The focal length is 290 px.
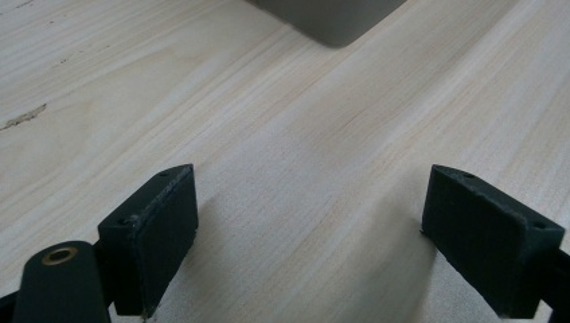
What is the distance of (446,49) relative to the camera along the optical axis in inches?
5.70

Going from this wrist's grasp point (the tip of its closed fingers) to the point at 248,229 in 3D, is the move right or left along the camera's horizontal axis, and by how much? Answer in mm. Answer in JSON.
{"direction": "left", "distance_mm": 23}

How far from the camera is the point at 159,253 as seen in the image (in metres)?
0.068

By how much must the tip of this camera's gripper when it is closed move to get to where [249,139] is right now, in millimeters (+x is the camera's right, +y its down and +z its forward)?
(-25, -15, 7)

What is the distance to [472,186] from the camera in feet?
0.221

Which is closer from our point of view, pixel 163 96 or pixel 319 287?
pixel 319 287

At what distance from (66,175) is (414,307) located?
0.133m

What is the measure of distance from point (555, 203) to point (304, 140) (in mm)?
95

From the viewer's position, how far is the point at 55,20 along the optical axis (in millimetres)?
155

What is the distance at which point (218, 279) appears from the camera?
0.308 feet

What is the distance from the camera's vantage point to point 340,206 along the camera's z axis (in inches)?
4.16

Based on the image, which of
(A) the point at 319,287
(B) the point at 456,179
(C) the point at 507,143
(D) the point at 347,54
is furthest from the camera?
(D) the point at 347,54

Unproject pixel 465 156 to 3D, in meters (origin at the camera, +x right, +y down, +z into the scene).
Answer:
(0.073, -0.002, 0.116)

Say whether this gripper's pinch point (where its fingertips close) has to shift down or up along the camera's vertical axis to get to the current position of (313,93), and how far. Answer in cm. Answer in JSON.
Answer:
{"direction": "up", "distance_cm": 3.7}

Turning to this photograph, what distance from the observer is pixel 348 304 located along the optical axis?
0.297 ft

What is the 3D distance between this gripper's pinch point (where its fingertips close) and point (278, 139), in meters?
0.021

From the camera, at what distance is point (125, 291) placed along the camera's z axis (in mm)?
62

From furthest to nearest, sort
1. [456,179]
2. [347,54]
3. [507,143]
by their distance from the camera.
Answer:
1. [347,54]
2. [507,143]
3. [456,179]

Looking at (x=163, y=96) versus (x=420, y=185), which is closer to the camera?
(x=420, y=185)

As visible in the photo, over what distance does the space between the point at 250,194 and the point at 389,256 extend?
53mm

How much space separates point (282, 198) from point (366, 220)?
1.21 inches

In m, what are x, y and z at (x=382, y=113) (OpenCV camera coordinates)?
(0.043, -0.020, 0.125)

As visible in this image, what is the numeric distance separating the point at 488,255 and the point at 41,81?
0.598 ft

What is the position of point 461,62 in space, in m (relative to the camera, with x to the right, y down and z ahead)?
(0.087, -0.048, 0.140)

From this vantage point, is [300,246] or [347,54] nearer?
[300,246]

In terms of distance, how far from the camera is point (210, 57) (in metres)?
0.142

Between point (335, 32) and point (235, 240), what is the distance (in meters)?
0.103
